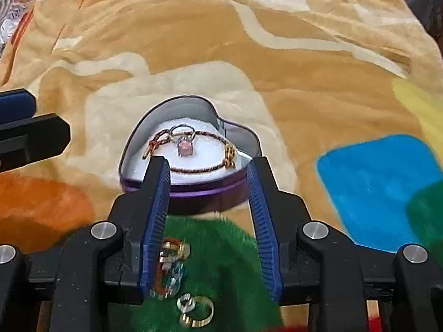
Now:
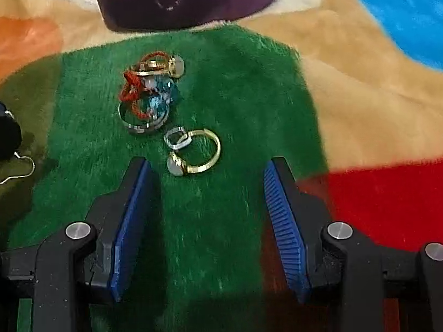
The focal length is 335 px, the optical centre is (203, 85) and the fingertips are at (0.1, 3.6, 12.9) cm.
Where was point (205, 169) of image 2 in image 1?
[204, 324]
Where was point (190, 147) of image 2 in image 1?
[195, 310]
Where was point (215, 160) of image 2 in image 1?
[210, 319]
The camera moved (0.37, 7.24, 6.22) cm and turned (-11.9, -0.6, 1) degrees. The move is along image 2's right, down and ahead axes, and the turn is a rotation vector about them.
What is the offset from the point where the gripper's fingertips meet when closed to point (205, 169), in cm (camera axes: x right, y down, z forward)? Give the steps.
In image 1: (204, 324)
Lens distortion: too large to triangulate
Estimated depth ≈ 11.9 cm
Right of the camera = (x - centre x) × depth / focal length = (205 - 203) × 11.9 / 335 = 0.1 cm
Down from the camera = (y - centre y) × depth / focal length = (169 - 85) × 11.9 / 335 = 3.0 cm
From the fingertips = (right, down, depth) - fingertips = (0.1, 3.0, 11.9) - (0.1, 3.6, 12.9) = (0.0, -0.6, -1.0) cm
Would the fingertips close on that exact spot? yes
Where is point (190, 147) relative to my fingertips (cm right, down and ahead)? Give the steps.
In image 1: (195, 310)
Lens distortion: too large to triangulate
Estimated depth ≈ 12.6 cm
Right of the camera = (x - centre x) × depth / focal length = (190 - 203) × 12.6 / 335 = -0.5 cm
Down from the camera = (y - centre y) × depth / focal length = (147 - 85) × 12.6 / 335 = 2.3 cm
From the fingertips = (right, down, depth) - fingertips = (-0.5, 2.3, 12.6) - (0.1, 3.6, 12.9) = (-0.6, -1.3, -0.3) cm
Would the fingertips close on that exact spot? maybe
